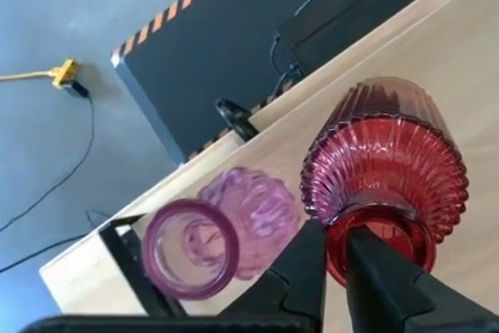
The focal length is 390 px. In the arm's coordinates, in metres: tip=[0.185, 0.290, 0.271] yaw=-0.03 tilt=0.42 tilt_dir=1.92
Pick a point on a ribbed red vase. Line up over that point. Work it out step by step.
Ribbed red vase: at (384, 182)
Going straight down, the gripper lands at: (356, 212)
Gap right in the picture ~ 0.013 m
Gap up in the picture ~ 0.016 m
Picture right, in the arm's axes = (cos(yaw), sin(yaw)) = (cos(-0.03), sin(-0.03)) = (1.000, -0.030)
Picture up, in the arm's axes = (-sin(yaw), cos(yaw)) = (0.030, 1.000)
Move = gap right * picture right + gap up * picture up = 0.013 * (1.000, -0.030) + 0.016 * (0.030, 1.000) = (0.013, 0.016) m
Target = tip + move = (0.185, 0.290) + (0.013, 0.016) = (0.198, 0.306) m
Distance to move = sqrt(0.013**2 + 0.016**2) = 0.021 m
Lined up already (within 0.02 m)? 0.021 >= 0.02, so no
